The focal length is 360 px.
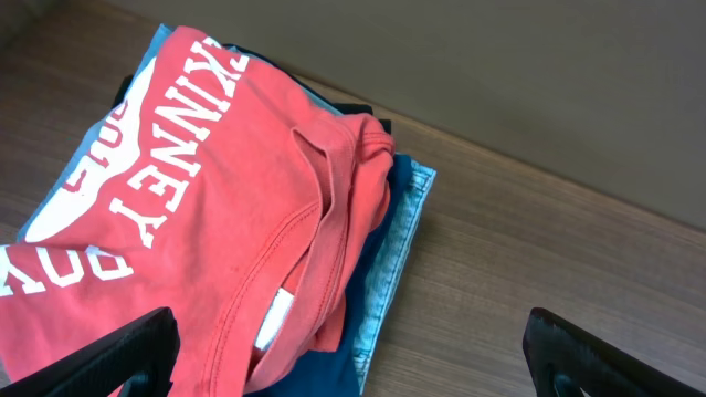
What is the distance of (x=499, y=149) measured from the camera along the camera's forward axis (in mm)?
420

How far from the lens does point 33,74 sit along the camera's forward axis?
395mm

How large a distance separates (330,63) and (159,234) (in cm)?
26.7

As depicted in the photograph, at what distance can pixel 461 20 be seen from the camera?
293 mm

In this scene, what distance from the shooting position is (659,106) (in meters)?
0.30

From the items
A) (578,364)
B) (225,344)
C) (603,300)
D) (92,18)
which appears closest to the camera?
(578,364)

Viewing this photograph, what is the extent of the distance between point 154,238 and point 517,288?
32.8cm

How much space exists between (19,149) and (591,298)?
1.968ft

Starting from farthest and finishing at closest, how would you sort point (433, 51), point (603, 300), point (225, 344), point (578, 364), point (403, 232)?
point (603, 300)
point (433, 51)
point (403, 232)
point (225, 344)
point (578, 364)

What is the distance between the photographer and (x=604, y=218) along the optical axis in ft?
1.33

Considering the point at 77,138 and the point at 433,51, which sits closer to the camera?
the point at 433,51

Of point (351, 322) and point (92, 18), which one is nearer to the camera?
point (351, 322)

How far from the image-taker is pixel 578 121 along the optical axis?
34.1cm

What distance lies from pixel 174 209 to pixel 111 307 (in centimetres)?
6.4

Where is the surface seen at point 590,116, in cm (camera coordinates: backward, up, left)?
(-33.2, 7.6, -22.2)

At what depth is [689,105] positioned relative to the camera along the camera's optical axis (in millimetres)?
286

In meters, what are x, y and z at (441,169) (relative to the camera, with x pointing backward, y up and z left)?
(-0.406, 0.032, -0.100)

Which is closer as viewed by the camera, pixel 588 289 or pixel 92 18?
pixel 588 289

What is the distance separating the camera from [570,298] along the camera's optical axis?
1.189 feet

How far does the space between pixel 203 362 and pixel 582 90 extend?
354mm

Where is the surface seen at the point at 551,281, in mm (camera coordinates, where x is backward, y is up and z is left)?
(-368, -86, -206)

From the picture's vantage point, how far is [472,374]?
1.055 feet

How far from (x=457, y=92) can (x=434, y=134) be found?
0.07 meters
